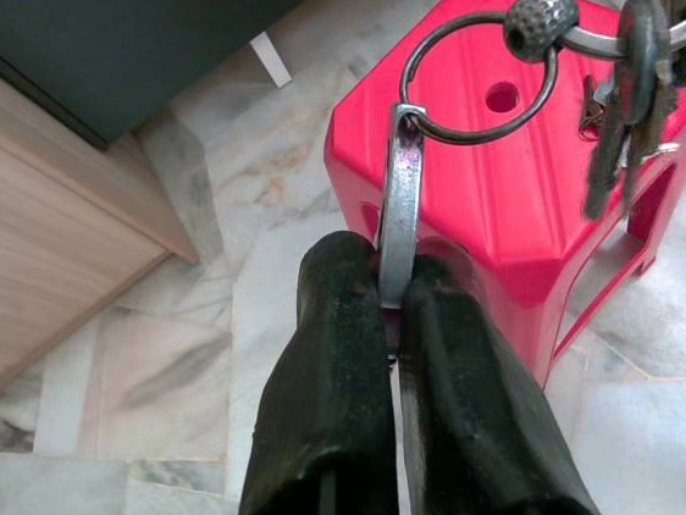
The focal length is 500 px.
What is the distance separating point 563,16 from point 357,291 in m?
0.057

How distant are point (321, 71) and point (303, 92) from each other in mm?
66

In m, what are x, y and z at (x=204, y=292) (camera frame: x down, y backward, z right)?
(0.071, -1.004, -0.277)

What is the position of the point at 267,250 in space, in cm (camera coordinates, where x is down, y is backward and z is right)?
(-1.2, -99.7, -14.9)

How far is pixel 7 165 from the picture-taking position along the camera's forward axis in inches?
26.30

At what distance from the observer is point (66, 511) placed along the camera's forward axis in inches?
36.41

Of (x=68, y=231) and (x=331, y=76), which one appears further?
(x=331, y=76)

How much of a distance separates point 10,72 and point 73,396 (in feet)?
2.020

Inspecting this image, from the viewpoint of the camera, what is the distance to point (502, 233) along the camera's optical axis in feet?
1.305

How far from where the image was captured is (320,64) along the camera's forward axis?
1.140 metres

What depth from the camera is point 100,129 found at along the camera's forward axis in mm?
896

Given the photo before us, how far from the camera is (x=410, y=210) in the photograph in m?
0.085

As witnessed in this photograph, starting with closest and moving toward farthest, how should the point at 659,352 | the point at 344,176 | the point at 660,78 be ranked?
the point at 660,78, the point at 344,176, the point at 659,352

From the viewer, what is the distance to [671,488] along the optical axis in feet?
2.186

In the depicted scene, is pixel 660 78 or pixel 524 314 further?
pixel 524 314

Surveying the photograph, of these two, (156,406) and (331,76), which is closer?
(156,406)

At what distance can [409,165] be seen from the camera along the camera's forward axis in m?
0.085

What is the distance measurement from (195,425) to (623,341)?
0.733 m

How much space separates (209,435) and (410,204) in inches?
35.78

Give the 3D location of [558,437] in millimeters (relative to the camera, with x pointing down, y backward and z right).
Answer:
(22, -61, 27)

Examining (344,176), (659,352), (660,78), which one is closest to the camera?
(660,78)

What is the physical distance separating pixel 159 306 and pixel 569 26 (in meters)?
1.036

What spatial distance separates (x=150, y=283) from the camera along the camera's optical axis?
1049mm
